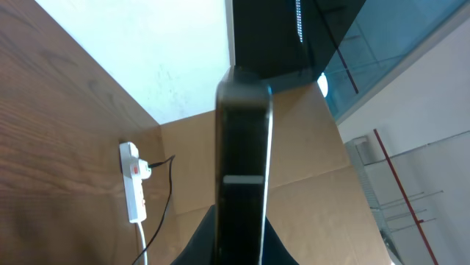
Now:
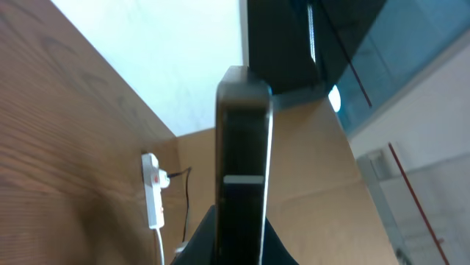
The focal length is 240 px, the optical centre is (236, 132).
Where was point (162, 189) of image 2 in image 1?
[143, 180]
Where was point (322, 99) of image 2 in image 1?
[311, 84]
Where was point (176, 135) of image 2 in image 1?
[159, 123]
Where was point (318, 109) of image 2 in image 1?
[307, 94]
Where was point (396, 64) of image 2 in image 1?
[383, 49]
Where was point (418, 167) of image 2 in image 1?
[400, 152]
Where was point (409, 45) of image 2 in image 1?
[396, 30]
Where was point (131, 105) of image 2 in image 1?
[105, 90]
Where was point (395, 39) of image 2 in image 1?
[382, 24]
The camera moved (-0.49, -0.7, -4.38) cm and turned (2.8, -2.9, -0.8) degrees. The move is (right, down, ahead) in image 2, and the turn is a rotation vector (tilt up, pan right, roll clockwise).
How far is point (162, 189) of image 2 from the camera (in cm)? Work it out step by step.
Same point in image 1: (143, 180)
Lens distortion: small
With the camera's turn undone = (143, 180) rotated by (-2.8, 2.9, 0.8) degrees = (155, 190)
Shift in x = 155 - 162 = -7 px, too small to triangulate
Estimated depth ≈ 79.6 cm
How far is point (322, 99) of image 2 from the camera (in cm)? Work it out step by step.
Same point in image 1: (311, 84)
Lens distortion: small
With the camera's turn undone = (311, 84) rotated by (-2.8, 2.9, 0.8) degrees = (324, 97)
Shift in x = 324 - 322 = 2 px, too small to triangulate
Estimated depth ≈ 116.2 cm
